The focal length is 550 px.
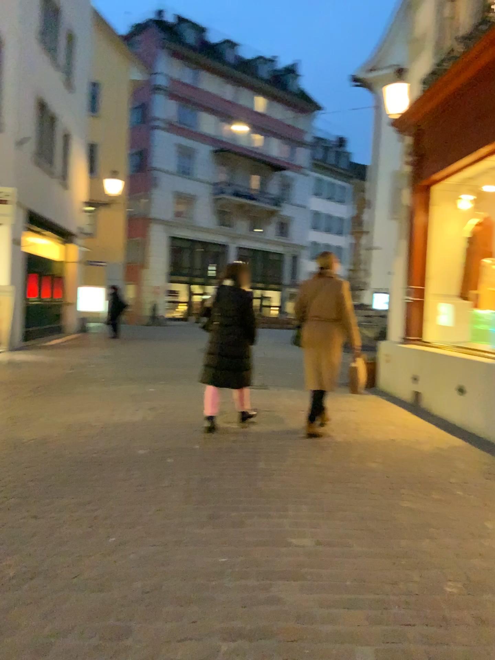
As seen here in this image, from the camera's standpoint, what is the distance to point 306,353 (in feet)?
16.2

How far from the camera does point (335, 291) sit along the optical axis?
4.93 m

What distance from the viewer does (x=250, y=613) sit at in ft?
6.95

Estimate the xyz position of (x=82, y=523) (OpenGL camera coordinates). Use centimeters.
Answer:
(-89, -108, -296)

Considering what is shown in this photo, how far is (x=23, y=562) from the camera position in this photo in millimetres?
2521

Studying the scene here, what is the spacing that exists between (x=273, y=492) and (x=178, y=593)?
1265 millimetres

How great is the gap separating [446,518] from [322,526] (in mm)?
700

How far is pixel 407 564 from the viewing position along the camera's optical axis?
2502 mm

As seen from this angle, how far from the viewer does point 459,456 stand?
13.9ft

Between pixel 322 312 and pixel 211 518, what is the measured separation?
93.6 inches

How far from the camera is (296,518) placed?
3039 mm

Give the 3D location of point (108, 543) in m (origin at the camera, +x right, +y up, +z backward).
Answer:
(-0.69, -1.10, -2.71)

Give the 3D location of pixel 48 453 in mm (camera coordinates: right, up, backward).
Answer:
(-1523, -1010, -4223)

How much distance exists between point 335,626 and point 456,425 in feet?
10.8

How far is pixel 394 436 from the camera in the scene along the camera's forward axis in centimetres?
489

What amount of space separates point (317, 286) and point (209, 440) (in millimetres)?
1678

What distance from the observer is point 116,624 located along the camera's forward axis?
6.77ft
